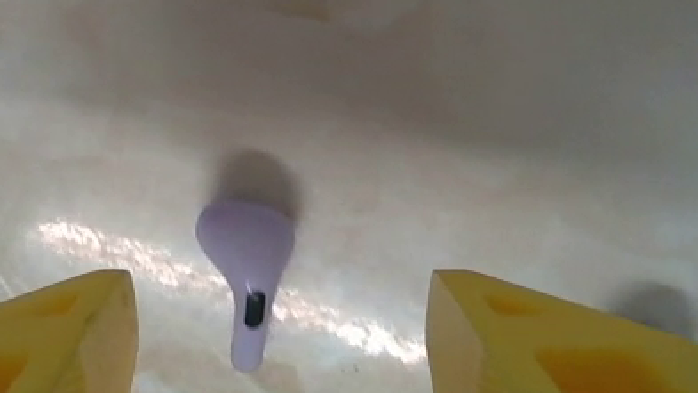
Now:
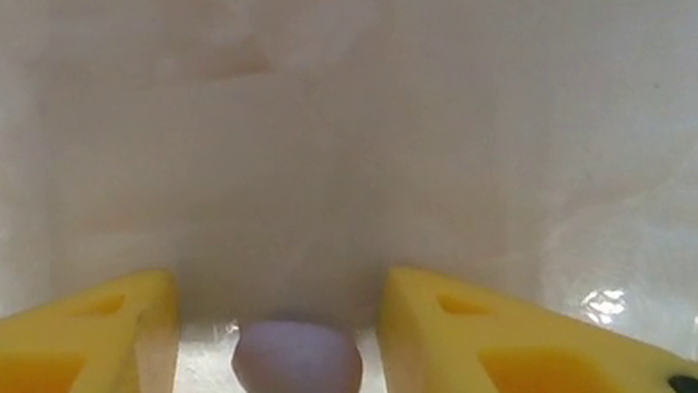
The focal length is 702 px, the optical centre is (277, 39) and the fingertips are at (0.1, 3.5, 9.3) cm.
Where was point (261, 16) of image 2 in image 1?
out of view
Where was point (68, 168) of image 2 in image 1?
[153, 44]
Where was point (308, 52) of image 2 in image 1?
[359, 16]
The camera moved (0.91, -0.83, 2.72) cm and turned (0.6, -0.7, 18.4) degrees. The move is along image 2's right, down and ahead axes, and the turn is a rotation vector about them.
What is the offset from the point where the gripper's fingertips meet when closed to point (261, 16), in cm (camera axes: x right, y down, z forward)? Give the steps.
Same point in image 1: out of view, so can't triangulate
Estimated depth ≈ 8.5 cm
Right of the camera = (x − centre x) × depth / focal length = (261 − 277) × 8.5 / 702 = -0.2 cm
Down from the camera = (y − centre y) × depth / focal length = (16 − 39) × 8.5 / 702 = -0.3 cm
From the fingertips = (right, down, depth) − fingertips = (-0.2, -0.3, 8.5) − (0.1, 3.5, 9.3) = (-0.3, -3.8, -0.8) cm
Is that point where the fingertips would close? no
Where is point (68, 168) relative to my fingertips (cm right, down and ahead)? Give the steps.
Same point in image 1: (153, 44)
Lens distortion: small
Corrected for the turn = (153, 44) rotated by (-0.6, 0.7, -18.4) degrees = (171, 89)
Parallax in x = 171 − 68 = 103 px
Pixels from centre = 171 − 277 = -106 px
Depth = (focal length × move right − pixels from centre × move ahead) / parallax = (702 × 0.91 − (-106) × 2.72) / 103 = (638.82 − (-288.32)) / 103 = 927.14 / 103 = 9.0 cm
Right of the camera = (x − centre x) × depth / focal length = (68 − 277) × 9.0 / 702 = -2.7 cm
Down from the camera = (y − centre y) × depth / focal length = (168 − 39) × 9.0 / 702 = 1.7 cm
From the fingertips = (right, down, depth) − fingertips = (-2.7, 1.7, 9.0) − (0.1, 3.5, 9.3) = (-2.8, -1.8, -0.3) cm
Is that point where the fingertips would close? no
